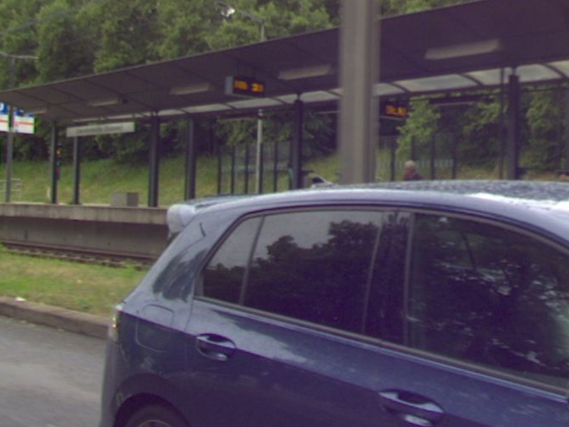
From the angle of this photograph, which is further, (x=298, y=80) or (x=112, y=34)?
(x=112, y=34)

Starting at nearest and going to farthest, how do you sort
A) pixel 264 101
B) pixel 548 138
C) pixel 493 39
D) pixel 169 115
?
1. pixel 493 39
2. pixel 264 101
3. pixel 169 115
4. pixel 548 138

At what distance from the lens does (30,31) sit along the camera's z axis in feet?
224

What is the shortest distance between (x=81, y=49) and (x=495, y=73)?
54.5 m

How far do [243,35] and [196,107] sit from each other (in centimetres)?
2668

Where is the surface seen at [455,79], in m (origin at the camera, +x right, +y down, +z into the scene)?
(3.41, -2.60, 16.37)

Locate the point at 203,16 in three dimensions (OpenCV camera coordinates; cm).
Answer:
(-501, -1223, 5401)

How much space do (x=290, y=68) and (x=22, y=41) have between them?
177 ft

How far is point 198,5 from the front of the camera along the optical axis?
177 ft

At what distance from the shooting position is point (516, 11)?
1275 cm

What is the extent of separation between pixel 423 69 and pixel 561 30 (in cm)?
346

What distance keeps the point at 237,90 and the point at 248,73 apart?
2.45ft

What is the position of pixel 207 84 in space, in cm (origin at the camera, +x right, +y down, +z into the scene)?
(-175, -297, 2003)

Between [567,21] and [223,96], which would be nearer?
[567,21]

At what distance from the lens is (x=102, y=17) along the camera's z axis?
58953 millimetres

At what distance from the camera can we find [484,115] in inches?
1539

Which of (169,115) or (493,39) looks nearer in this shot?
(493,39)

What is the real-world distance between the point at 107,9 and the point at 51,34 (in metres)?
6.01

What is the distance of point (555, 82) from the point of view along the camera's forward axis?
1666cm

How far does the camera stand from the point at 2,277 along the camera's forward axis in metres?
12.7

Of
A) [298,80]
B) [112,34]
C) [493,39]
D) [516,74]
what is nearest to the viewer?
[493,39]

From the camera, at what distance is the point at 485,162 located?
4049 cm

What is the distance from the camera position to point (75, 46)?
65.8 meters
